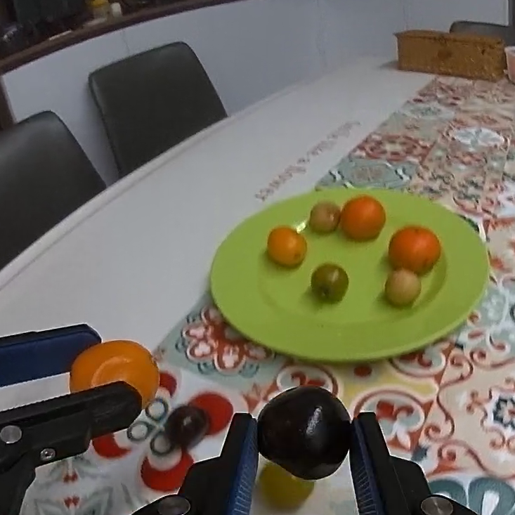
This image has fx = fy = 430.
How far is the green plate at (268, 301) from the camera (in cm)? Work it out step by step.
Real size ≈ 21.3 cm
Edges: (210, 275), (487, 275)
Apparent size = 487 − 210 = 277 px
Depth = focal length × real size / apparent size = 430 × 21.3 / 277 = 33.1 cm
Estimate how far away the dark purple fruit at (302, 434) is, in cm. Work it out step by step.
Real size ≈ 2.5 cm
Edges: (282, 467), (329, 393)
Apparent size = √((329 − 282)² + (467 − 393)²) = 88 px
Depth = focal length × real size / apparent size = 430 × 2.5 / 88 = 12.2 cm
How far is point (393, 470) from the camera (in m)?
0.090
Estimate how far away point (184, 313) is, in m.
0.337
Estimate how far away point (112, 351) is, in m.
0.142
